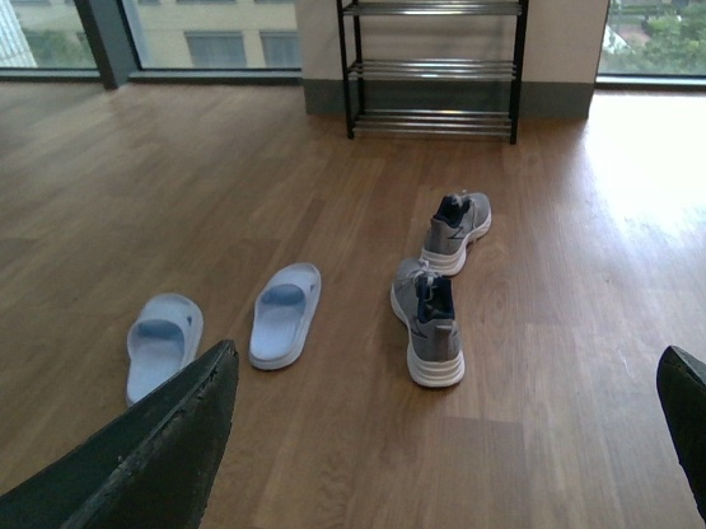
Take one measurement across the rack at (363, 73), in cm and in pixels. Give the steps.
Actual size ≈ 56.6 cm
Edges: (340, 38), (524, 38)
Size in pixels = 524 - 340 = 184 px
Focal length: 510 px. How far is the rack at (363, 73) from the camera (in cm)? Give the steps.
Depth = focal length × actual size / size in pixels = 510 × 56.6 / 184 = 156.9 cm
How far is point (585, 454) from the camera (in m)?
0.643
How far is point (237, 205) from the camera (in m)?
1.208
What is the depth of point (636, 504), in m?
0.588
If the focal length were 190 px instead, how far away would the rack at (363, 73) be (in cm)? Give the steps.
Depth = focal length × actual size / size in pixels = 190 × 56.6 / 184 = 58.4 cm
